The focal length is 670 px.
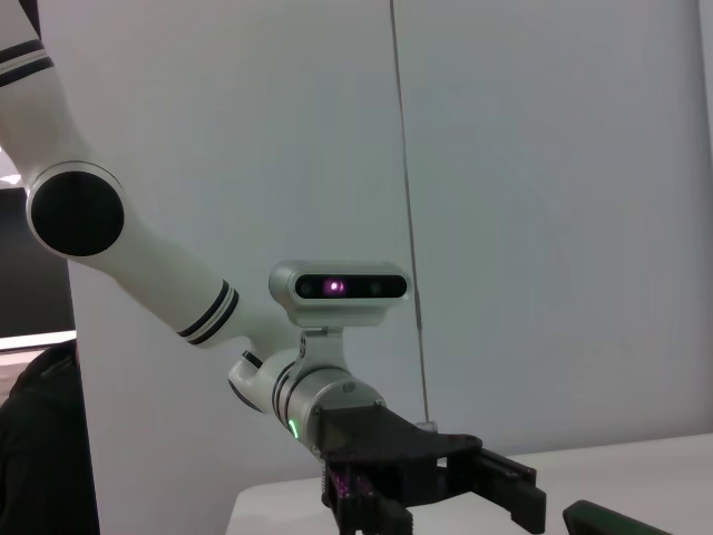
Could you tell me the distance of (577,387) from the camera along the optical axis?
2.581ft

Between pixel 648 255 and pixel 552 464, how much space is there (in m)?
0.264

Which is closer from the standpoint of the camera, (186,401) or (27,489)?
(186,401)

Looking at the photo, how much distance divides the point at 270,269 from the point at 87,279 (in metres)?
0.192

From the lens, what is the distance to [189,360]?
73.9 centimetres

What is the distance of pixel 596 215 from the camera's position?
775 mm

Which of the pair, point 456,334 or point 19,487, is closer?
point 456,334

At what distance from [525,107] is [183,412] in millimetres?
507

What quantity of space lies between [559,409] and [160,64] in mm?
585

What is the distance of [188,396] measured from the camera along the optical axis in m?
0.741

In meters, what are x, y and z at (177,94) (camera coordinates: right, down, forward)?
(-0.197, -0.185, 0.718)

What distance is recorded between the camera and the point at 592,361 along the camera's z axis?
0.787 metres

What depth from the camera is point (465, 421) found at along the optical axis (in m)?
0.776

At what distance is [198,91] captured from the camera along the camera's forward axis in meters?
0.720

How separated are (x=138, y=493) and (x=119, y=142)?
37.9 centimetres

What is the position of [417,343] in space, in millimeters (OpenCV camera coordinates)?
(60, 85, 766)

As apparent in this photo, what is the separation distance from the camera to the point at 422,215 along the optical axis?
75.5 centimetres

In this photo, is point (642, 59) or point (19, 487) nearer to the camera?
point (642, 59)

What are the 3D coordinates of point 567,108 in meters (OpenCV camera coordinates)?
(0.228, -0.180, 0.762)

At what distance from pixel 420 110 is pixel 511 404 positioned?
34.9cm

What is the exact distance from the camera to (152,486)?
74.3cm
